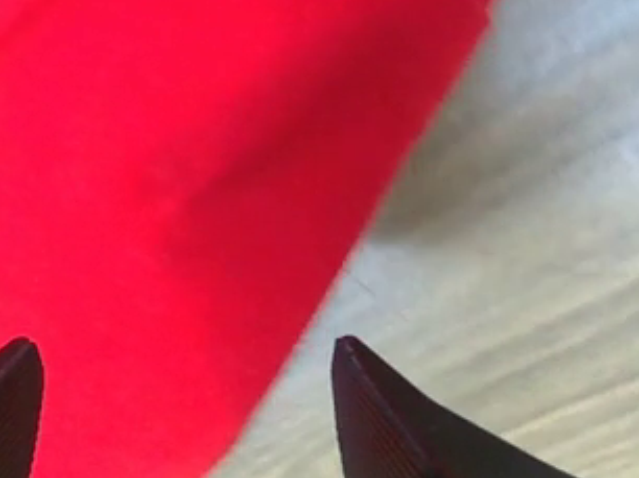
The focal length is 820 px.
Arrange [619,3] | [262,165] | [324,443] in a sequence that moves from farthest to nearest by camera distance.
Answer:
1. [324,443]
2. [262,165]
3. [619,3]

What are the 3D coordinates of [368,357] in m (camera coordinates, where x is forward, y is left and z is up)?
(0.136, -0.008, -0.019)

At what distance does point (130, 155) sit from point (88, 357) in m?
0.06

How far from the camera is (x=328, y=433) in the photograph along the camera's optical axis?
197 millimetres

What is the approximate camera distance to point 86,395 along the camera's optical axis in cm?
20.1

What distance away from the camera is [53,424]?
20.7cm

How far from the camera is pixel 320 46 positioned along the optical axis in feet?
0.52

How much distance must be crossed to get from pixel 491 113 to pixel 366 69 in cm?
2.5

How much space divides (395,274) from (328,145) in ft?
0.10

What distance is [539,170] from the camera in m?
0.16

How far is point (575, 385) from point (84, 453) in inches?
4.80

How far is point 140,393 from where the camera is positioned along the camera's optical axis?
19.9 cm

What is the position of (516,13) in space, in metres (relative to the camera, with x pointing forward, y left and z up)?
(0.151, -0.034, 0.040)

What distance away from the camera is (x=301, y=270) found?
0.586 feet

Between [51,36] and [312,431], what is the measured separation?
4.24 inches

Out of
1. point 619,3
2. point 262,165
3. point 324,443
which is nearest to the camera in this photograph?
point 619,3

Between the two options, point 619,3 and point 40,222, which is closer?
point 619,3

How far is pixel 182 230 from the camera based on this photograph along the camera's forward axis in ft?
0.58

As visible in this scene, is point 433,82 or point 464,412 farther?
point 464,412

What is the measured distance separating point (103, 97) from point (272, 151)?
0.04 metres

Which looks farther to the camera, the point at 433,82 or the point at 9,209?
the point at 9,209

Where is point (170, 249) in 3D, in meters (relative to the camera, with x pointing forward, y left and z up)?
(0.180, 0.033, -0.002)

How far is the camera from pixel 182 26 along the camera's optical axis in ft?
0.52
